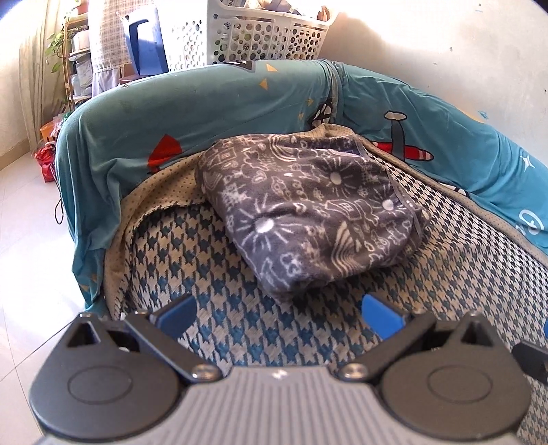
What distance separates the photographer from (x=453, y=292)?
29.5 cm

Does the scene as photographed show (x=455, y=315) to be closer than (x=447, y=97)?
Yes

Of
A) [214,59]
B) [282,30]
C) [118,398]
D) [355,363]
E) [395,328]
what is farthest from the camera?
[282,30]

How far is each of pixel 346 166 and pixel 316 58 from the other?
1.529ft

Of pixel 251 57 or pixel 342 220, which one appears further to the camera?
pixel 251 57

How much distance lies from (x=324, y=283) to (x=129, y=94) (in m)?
0.295

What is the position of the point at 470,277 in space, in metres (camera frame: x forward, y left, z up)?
(0.314, -0.297, -0.062)

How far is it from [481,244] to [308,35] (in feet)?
1.930

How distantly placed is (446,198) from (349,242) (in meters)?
0.358

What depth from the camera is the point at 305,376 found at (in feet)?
0.200

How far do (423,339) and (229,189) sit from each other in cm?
21.5

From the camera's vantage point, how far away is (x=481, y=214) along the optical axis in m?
0.421

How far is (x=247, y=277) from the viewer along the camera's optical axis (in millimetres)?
269

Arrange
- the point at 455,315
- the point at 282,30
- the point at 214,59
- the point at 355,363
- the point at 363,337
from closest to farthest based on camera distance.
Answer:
the point at 355,363, the point at 363,337, the point at 455,315, the point at 214,59, the point at 282,30

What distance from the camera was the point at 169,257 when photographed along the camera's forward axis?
27.3 centimetres

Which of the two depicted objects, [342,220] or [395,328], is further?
[342,220]

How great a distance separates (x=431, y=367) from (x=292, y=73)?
50.9 cm

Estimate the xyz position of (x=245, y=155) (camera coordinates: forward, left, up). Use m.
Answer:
(0.278, 0.039, 0.093)

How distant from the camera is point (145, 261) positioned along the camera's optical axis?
27.4 centimetres

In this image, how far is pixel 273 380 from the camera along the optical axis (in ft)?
0.196

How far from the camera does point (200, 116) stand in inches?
12.55

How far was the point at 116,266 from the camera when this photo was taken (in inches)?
10.93

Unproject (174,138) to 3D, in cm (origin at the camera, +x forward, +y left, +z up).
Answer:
(30.7, 14.1, 13.3)
